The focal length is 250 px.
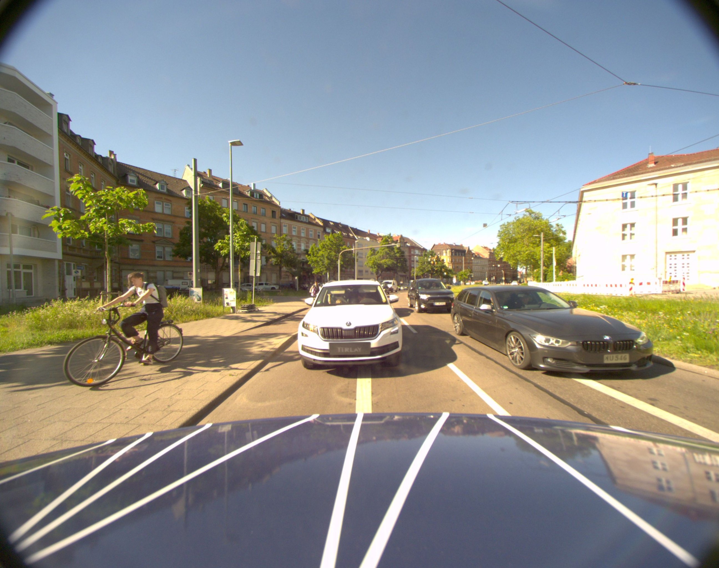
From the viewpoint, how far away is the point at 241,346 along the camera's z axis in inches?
262

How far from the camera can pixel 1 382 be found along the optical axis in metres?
4.09

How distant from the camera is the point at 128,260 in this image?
36284mm

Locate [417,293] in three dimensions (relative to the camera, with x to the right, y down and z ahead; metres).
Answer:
(2.80, 0.31, 12.43)

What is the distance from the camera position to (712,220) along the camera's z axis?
2475 cm

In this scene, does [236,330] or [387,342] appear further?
[236,330]

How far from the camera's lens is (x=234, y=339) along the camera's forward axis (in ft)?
25.1

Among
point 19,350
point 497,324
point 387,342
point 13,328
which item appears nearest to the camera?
point 387,342

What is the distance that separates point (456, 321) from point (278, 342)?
5081 millimetres

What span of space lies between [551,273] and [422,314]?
39341 mm

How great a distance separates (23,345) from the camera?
6351 mm

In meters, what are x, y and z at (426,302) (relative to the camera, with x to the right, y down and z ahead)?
(2.98, 0.71, 11.40)

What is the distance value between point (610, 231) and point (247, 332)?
1557 inches

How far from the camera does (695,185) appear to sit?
25.4m

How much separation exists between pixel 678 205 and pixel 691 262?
603 cm

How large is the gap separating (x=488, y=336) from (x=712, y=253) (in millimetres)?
37646

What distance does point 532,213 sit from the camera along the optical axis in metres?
57.6

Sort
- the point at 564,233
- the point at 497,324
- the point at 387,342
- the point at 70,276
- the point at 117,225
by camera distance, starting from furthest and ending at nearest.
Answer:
the point at 564,233 → the point at 70,276 → the point at 117,225 → the point at 497,324 → the point at 387,342

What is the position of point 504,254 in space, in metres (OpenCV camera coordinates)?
(35.35, -7.96, 62.03)

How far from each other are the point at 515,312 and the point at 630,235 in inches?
1404

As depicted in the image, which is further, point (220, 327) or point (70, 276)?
point (70, 276)

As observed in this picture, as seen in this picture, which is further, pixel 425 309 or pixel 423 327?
pixel 425 309

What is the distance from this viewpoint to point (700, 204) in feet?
82.6
